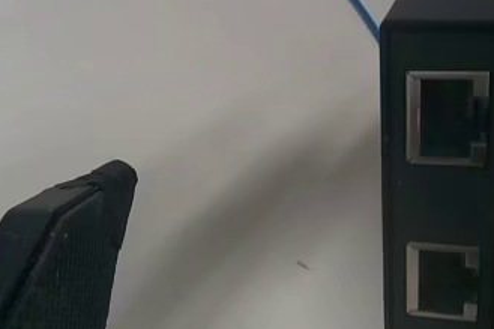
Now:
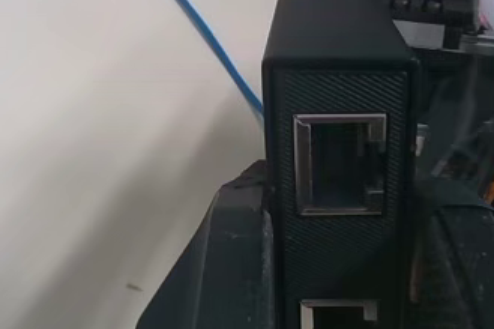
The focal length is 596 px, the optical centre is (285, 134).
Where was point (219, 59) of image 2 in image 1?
hidden
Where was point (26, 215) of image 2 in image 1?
[209, 158]
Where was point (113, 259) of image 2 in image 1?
[275, 214]
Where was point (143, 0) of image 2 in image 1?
[322, 4]
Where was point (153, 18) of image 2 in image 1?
[330, 21]
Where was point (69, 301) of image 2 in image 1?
[236, 238]
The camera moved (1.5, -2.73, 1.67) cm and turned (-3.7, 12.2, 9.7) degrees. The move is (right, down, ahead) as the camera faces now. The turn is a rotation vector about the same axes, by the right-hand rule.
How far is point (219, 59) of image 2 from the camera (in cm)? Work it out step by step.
In image 1: hidden, so can't triangulate
Depth ≈ 42.9 cm
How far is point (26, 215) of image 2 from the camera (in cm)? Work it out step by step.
In image 1: (209, 158)
Lens distortion: small
Without the rotation = (209, 158) rotated by (3.7, -12.2, -9.7) degrees = (77, 144)
Disparity in y = 144 - 215 = -71 px
Pixels from centre = 144 - 134 = 10 px
Depth = (focal length · move down - pixels from centre · move ahead) / disparity = (596 · (-2.73) - 10 · 1.67) / (-71) = (-1627.08 - 16.7) / (-71) = -1643.78 / (-71) = 23.2 cm
